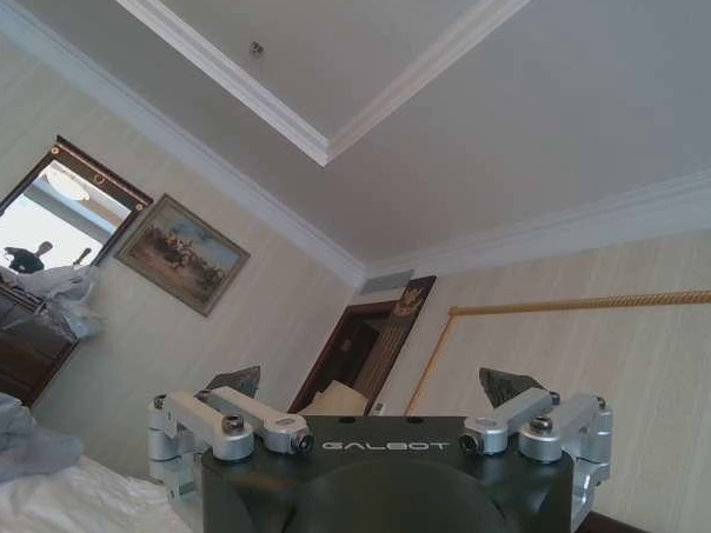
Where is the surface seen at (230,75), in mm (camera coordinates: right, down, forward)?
(-757, -1153, 2773)

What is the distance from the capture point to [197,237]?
354.1cm

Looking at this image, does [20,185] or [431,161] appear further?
[20,185]

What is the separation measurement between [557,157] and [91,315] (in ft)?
9.111

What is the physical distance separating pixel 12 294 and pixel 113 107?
1.576 m

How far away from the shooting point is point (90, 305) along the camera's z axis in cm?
309.4

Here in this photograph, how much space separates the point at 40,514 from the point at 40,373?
204.1 cm

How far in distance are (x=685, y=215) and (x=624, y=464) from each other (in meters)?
0.985

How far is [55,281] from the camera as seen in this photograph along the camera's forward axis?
107.27 inches

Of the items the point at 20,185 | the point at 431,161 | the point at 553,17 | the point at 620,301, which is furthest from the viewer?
the point at 20,185

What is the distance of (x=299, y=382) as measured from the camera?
3765 millimetres

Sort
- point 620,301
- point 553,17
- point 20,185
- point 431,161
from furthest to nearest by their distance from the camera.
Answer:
point 20,185 > point 431,161 > point 620,301 > point 553,17

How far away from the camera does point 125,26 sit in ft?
8.933

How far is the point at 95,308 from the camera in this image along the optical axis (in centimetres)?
316.9

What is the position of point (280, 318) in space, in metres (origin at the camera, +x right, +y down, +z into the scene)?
(-0.612, 0.425, 3.771)

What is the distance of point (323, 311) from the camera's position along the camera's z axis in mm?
3943

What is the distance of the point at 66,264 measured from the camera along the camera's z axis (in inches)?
121.53

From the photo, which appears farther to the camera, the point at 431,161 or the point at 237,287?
the point at 237,287

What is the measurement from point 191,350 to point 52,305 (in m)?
1.025

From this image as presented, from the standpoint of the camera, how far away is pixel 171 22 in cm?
263.0

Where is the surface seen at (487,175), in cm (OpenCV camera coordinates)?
(67.5, -46.2, 236.6)

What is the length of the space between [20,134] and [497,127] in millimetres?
3104

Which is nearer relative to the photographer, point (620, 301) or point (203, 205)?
point (620, 301)
